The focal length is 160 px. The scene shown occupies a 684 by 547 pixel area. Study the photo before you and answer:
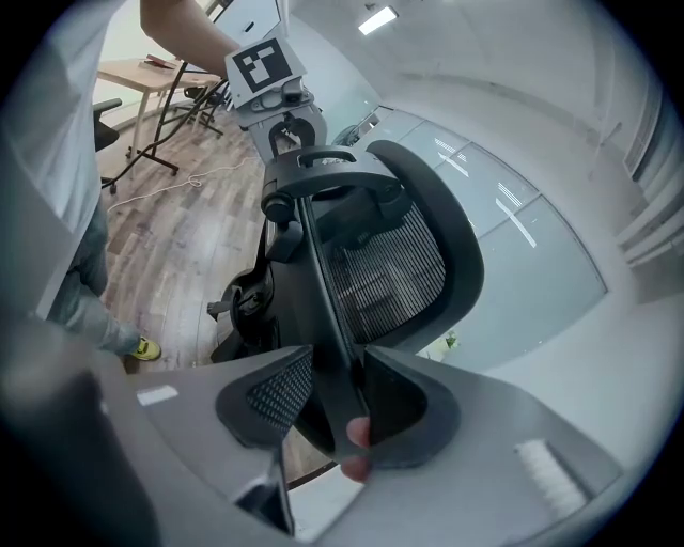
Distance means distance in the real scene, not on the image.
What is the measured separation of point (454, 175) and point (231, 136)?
3.111 meters

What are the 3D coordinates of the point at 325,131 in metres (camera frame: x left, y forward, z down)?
(0.023, 0.205, -0.216)

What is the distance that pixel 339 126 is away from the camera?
3258mm

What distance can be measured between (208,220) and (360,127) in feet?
13.392

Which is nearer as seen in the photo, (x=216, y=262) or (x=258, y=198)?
(x=216, y=262)

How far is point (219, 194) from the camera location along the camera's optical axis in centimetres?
120.6

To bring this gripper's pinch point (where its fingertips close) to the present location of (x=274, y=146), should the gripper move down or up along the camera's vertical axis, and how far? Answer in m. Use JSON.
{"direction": "up", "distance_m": 0.240}

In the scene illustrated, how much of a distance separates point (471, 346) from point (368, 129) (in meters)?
4.279

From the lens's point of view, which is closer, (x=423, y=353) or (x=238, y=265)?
(x=423, y=353)

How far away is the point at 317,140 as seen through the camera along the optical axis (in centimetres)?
20.9

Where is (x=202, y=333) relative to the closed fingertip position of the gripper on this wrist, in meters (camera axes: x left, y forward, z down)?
(0.758, 0.598, 0.297)

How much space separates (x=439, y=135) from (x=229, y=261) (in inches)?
116.83

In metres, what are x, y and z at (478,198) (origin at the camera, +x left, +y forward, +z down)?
(-1.394, 1.265, -0.737)

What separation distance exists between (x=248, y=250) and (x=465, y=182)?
7.436 ft

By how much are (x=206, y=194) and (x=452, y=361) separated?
2569 mm

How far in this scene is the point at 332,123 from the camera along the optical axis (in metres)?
3.180

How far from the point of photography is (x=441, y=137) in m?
1.654

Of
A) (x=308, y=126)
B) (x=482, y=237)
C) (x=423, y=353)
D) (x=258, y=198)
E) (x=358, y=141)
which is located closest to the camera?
(x=308, y=126)

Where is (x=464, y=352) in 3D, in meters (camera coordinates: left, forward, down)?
(-1.042, 1.084, 0.683)

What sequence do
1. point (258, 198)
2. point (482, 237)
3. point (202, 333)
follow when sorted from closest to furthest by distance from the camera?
point (202, 333), point (482, 237), point (258, 198)

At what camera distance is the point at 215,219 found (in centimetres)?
108.1

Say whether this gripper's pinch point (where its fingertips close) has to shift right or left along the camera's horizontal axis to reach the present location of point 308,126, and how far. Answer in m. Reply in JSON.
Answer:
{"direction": "left", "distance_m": 0.042}

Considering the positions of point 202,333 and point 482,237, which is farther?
point 482,237

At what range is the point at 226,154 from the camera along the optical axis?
148.9 centimetres

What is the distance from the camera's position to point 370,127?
9.515ft

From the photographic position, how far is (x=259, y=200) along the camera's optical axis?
1596mm

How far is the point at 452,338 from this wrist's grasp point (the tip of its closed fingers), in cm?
138.8
